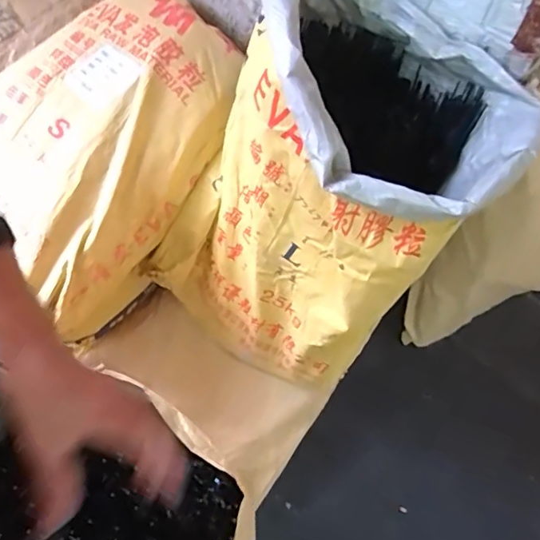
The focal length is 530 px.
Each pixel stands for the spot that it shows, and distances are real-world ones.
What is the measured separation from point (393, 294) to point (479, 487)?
66.8 cm

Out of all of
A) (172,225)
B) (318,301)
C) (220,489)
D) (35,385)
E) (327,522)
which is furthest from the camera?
(327,522)

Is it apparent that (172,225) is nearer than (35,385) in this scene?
No

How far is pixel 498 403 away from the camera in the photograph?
118.7 centimetres

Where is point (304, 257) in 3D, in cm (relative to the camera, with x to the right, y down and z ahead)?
(5.0, -1.7, 78.7)

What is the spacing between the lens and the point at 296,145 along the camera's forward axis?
0.666 meters

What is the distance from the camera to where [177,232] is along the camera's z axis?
901 mm

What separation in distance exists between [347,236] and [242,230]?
238mm

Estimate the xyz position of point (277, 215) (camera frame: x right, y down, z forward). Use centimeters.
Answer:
(0.9, -7.7, 75.7)

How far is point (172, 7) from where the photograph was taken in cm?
88.1

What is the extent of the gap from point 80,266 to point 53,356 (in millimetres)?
452

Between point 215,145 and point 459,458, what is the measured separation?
83.9cm

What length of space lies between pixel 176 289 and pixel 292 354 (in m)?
0.241

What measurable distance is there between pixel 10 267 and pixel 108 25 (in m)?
0.675

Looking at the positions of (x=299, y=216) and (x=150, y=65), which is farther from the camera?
(x=150, y=65)

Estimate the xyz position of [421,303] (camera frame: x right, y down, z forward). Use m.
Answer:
(0.325, 0.073, 1.158)

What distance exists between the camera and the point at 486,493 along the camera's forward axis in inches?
44.60

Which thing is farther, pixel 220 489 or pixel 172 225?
pixel 172 225

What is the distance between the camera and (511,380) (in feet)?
3.966

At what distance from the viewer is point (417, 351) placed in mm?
1242

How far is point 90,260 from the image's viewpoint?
783 mm

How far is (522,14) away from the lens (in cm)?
60.8

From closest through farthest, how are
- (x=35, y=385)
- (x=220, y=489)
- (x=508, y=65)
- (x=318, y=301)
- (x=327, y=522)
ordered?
(x=35, y=385) < (x=220, y=489) < (x=508, y=65) < (x=318, y=301) < (x=327, y=522)
